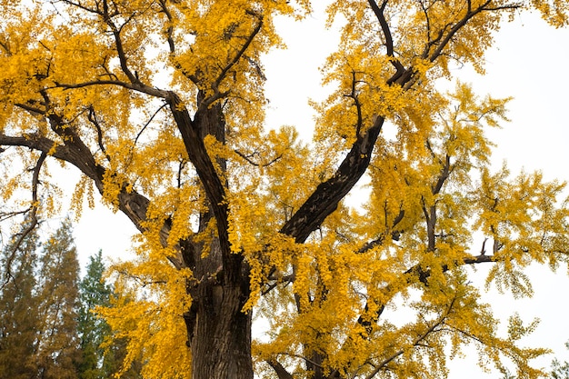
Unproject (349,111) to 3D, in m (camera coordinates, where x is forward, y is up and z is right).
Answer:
(5.39, 1.01, 0.84)

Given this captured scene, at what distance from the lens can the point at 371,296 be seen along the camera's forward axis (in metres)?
4.48

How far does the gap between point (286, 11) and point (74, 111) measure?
9.76 feet

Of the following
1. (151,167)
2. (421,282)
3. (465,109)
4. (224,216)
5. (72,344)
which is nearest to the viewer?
(224,216)

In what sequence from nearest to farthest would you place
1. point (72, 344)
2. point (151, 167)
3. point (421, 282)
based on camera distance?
point (151, 167)
point (421, 282)
point (72, 344)

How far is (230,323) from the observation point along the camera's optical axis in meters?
4.86

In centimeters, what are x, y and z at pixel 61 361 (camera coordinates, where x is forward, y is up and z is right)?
(1736, -712, -924)

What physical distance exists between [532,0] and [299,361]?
7.09 m

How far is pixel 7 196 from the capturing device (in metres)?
7.05

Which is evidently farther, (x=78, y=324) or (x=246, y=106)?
(x=78, y=324)

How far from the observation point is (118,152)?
5203 millimetres

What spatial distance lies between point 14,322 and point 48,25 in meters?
15.4

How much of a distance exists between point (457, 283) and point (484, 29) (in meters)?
3.71

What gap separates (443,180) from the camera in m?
9.87

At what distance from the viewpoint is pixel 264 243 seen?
4.34 meters

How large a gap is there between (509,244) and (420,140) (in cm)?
403

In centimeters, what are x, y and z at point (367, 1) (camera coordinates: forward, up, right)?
(580, 260, 115)

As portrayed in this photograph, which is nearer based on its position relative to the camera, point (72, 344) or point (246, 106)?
point (246, 106)

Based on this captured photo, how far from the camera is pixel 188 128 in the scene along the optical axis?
4.52 meters

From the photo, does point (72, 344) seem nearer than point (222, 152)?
No

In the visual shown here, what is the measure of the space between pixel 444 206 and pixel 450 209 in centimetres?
15

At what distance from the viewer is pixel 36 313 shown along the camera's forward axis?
1781cm

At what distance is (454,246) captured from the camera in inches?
327
